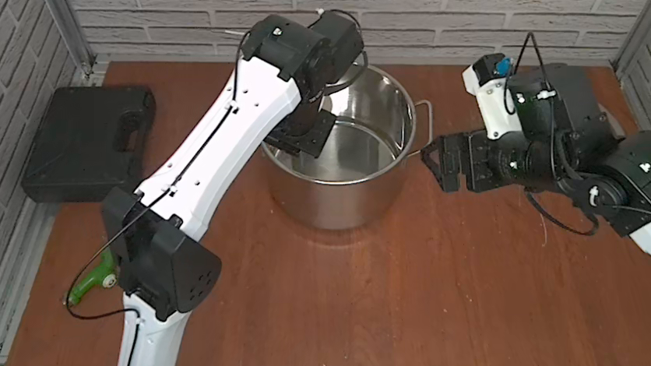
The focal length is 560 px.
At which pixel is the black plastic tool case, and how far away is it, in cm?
(89, 147), 101.2 cm
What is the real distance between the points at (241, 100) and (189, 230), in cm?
13.2
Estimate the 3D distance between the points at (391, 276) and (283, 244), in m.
0.189
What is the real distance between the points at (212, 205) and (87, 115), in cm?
63.5
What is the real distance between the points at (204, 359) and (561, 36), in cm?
95.0
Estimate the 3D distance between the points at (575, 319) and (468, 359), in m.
0.187
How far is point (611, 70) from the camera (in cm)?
124.9
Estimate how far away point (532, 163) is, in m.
0.561
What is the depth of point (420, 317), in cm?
88.6
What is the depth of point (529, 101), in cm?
51.8
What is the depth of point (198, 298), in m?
0.562
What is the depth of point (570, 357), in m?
0.852
